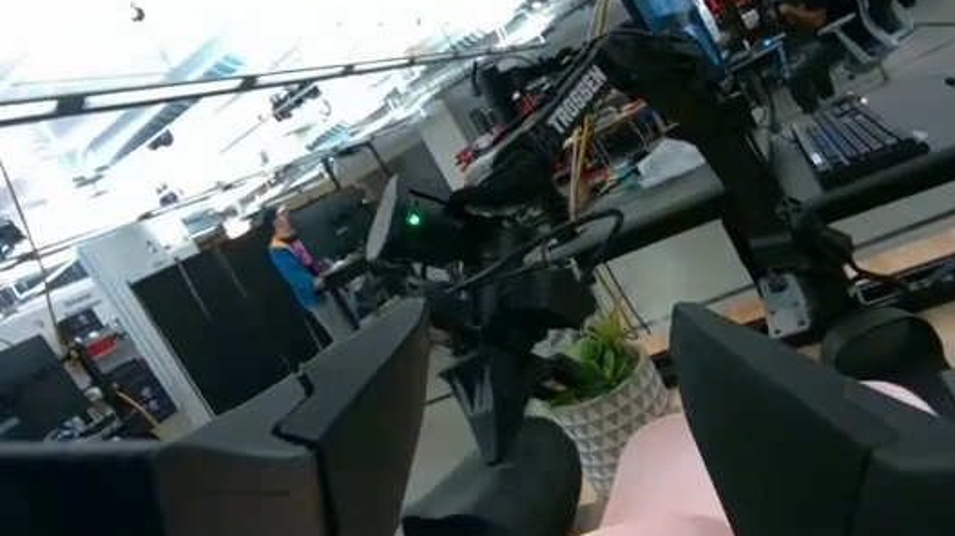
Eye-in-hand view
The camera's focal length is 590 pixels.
the pink slide left-right offset from the gripper axis (cm) ... right by 7.7
the pink slide forward distance from tips along the gripper's pointing direction (cm) ... 16.0
